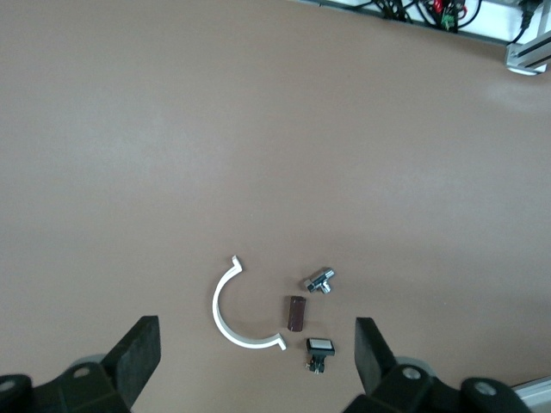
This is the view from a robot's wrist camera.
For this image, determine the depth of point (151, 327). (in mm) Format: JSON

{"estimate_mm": 142}

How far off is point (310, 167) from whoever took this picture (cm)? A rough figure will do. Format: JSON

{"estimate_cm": 63}

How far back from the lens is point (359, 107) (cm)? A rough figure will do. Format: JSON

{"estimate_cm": 63}

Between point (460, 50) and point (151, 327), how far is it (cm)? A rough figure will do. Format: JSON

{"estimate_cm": 74}

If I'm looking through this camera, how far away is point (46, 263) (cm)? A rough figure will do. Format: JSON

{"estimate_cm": 61}

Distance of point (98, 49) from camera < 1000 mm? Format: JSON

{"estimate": true}

